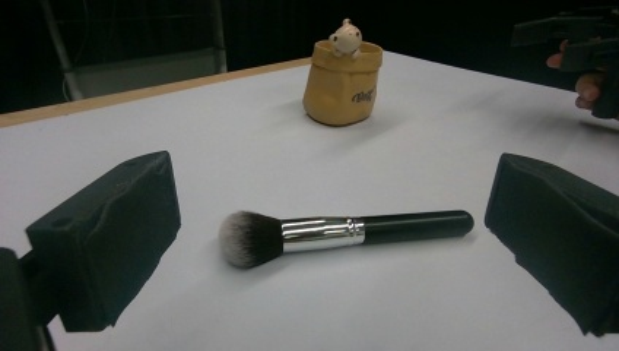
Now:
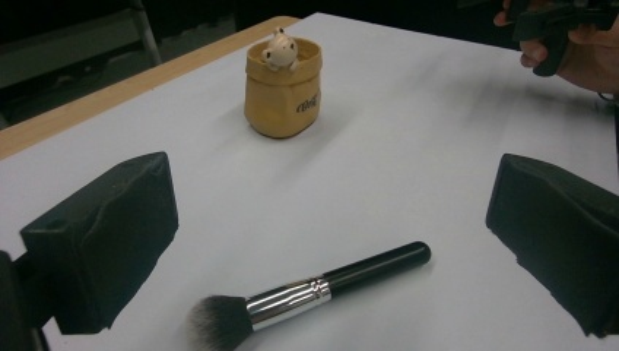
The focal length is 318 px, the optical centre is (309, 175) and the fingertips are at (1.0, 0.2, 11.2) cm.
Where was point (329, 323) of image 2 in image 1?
[359, 263]
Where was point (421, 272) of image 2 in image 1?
[461, 241]
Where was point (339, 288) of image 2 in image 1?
[374, 233]
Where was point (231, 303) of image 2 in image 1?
[265, 220]
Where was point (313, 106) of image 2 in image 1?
[367, 100]
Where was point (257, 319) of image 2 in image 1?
[288, 240]
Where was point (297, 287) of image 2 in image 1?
[332, 221]
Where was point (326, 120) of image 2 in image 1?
[378, 119]
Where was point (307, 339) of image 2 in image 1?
[334, 271]
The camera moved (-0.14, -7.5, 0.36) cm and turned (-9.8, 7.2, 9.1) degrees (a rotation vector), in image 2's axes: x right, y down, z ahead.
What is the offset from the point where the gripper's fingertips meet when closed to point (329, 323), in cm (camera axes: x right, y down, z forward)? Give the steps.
Same point in image 1: (359, 263)
Lens distortion: small
Corrected for the turn = (359, 263) rotated by (9.8, -7.2, -9.1) degrees = (326, 200)
Parallax in y = 200 − 323 = -123 px
Pixels from centre = 200 − 175 = 25 px
Depth = (focal length × move down − pixels from centre × move ahead) ÷ parallax = (318 × (-7.5) − 25 × 0.36) ÷ (-123) = (-2385 − 9) ÷ (-123) = -2394 ÷ (-123) = 19.5 cm
Right of the camera = (x − centre x) × depth ÷ focal length = (329 − 309) × 19.5 ÷ 318 = 1.2 cm
Down from the camera = (y − centre y) × depth ÷ focal length = (323 − 175) × 19.5 ÷ 318 = 9.1 cm
Offset = (right, down, depth) − fingertips = (1.2, 9.1, 19.5) − (1.0, 0.2, 11.2) = (0.2, 8.9, 8.3) cm
Would closing now pinch that exact spot? no
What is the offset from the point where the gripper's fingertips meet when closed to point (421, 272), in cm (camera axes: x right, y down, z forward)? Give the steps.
Same point in image 1: (461, 241)
Lens distortion: small
Corrected for the turn = (461, 241) rotated by (9.8, -7.2, -9.1) degrees = (416, 164)
Parallax in y = 164 − 272 = -108 px
Pixels from centre = 164 − 175 = -11 px
Depth = (focal length × move down − pixels from centre × move ahead) ÷ parallax = (318 × (-7.5) − (-11) × 0.36) ÷ (-108) = (-2385 − (-3.96)) ÷ (-108) = -2381.04 ÷ (-108) = 22.0 cm
Right of the camera = (x − centre x) × depth ÷ focal length = (421 − 309) × 22.0 ÷ 318 = 7.7 cm
Down from the camera = (y − centre y) × depth ÷ focal length = (272 − 175) × 22.0 ÷ 318 = 6.7 cm
Offset = (right, down, depth) − fingertips = (7.7, 6.7, 22.0) − (1.0, 0.2, 11.2) = (6.7, 6.5, 10.8) cm
Would closing now pinch that exact spot? no
